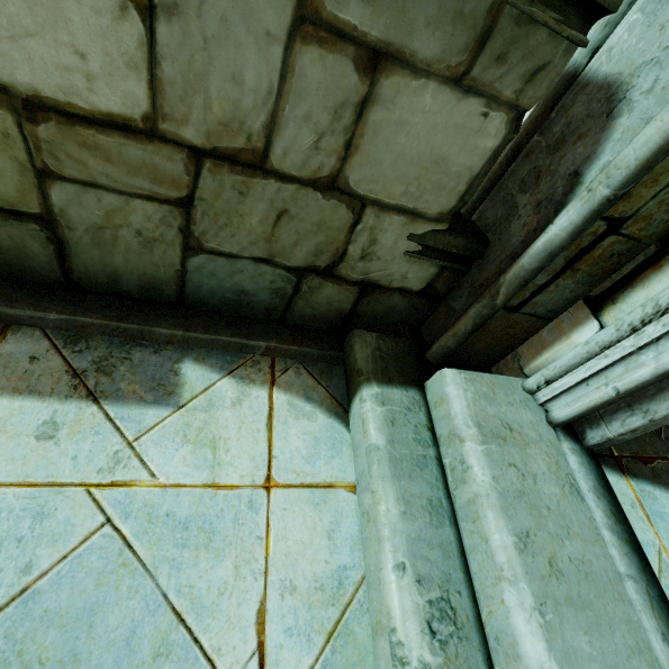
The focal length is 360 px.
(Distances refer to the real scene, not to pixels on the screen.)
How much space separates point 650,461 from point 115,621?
2295 mm

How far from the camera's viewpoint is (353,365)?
1672 millimetres

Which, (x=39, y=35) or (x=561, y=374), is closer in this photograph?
(x=39, y=35)

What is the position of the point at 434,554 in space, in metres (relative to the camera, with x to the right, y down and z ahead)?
(0.34, 0.75, 1.24)

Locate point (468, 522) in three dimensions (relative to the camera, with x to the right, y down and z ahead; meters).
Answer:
(0.47, 0.66, 1.26)

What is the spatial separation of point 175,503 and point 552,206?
66.3 inches

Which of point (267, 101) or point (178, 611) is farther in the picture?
point (178, 611)

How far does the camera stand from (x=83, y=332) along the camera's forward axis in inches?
59.6

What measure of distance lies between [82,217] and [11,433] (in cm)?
77

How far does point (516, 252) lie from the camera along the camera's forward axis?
137 centimetres

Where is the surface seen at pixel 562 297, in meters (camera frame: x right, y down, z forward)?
(0.94, -0.15, 1.46)

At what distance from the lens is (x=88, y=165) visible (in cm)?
112

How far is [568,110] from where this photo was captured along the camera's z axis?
1235 mm

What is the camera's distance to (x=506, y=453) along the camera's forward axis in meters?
1.34

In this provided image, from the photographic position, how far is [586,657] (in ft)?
3.34

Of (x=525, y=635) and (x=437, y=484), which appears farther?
(x=437, y=484)

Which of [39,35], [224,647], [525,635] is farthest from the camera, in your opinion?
[224,647]

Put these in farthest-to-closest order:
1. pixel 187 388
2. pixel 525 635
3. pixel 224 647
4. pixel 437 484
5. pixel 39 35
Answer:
pixel 187 388
pixel 437 484
pixel 224 647
pixel 525 635
pixel 39 35

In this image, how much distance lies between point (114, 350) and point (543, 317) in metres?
1.85

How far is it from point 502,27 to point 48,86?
1186 millimetres

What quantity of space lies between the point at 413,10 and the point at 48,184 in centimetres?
120

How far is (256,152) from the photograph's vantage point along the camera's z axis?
3.68 ft

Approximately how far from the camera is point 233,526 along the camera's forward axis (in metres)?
1.30
